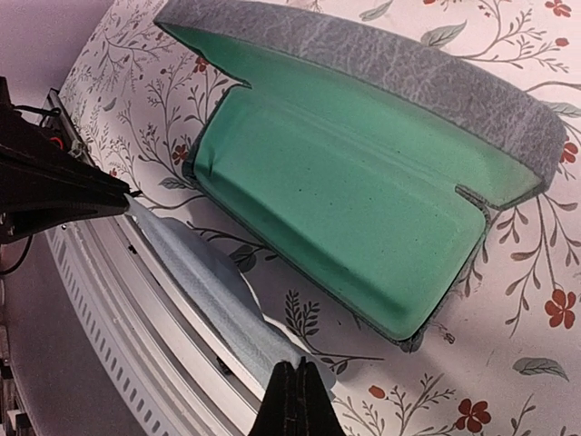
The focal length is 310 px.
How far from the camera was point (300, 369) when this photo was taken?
86mm

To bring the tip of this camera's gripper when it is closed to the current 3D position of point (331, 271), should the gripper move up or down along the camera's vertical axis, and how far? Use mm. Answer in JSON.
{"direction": "up", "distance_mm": 26}

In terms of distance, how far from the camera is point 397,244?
13.5cm

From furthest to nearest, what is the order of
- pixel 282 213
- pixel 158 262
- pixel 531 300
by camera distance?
1. pixel 158 262
2. pixel 282 213
3. pixel 531 300

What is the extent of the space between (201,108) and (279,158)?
84mm

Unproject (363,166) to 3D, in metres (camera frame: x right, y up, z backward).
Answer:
(0.035, 0.024, -0.146)

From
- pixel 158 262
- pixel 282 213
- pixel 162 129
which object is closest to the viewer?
pixel 282 213

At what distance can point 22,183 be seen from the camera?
9.0cm

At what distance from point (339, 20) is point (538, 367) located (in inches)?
6.17

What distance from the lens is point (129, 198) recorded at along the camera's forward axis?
0.14m

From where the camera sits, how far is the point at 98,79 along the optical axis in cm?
31.2

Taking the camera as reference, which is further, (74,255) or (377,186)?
(74,255)

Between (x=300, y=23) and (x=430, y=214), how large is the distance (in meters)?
0.10

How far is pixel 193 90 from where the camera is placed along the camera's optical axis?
0.709 ft

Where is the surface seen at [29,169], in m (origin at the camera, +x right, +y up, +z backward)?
(-0.108, 0.019, -0.095)

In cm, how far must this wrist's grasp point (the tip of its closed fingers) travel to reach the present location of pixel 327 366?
5.5

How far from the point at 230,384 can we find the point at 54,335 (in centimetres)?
27.2

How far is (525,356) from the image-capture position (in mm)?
101

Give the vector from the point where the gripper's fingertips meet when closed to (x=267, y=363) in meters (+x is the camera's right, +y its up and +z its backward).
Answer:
(-0.011, -0.006, -0.019)

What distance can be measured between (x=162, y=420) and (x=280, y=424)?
0.18 meters

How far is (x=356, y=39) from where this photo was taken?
68 millimetres

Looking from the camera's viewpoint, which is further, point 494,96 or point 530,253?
point 530,253

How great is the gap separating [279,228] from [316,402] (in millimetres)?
103

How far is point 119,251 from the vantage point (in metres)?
0.23

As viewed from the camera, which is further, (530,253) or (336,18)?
(530,253)

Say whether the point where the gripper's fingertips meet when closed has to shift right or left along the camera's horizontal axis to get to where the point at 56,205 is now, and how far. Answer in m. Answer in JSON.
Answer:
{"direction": "left", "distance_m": 0.100}

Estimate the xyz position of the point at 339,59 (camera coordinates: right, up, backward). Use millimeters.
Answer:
(12, 39, -70)
